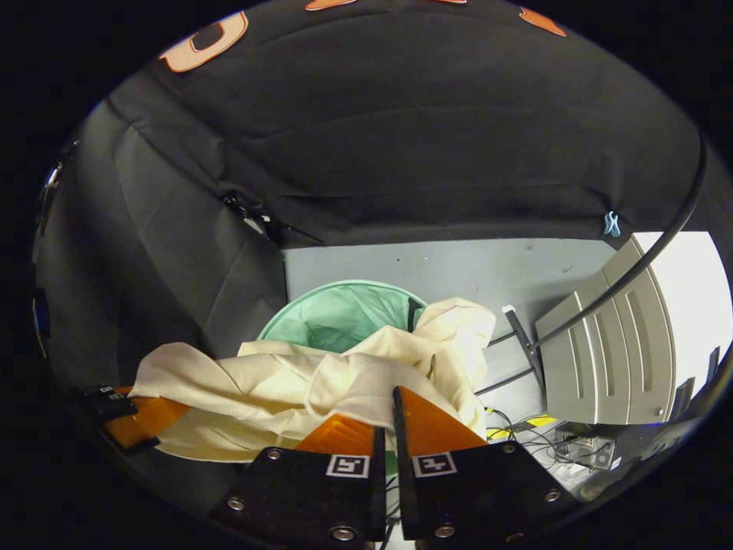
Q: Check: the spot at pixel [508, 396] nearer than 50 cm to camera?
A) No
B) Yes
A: A
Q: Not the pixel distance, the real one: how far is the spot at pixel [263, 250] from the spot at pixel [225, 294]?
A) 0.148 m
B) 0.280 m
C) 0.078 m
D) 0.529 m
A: B
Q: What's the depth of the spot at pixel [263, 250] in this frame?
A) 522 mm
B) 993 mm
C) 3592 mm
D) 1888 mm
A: B
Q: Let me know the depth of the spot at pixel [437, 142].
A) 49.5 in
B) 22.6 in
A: B
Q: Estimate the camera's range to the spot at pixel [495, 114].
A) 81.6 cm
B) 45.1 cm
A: B
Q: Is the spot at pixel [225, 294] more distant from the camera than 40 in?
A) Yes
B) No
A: B
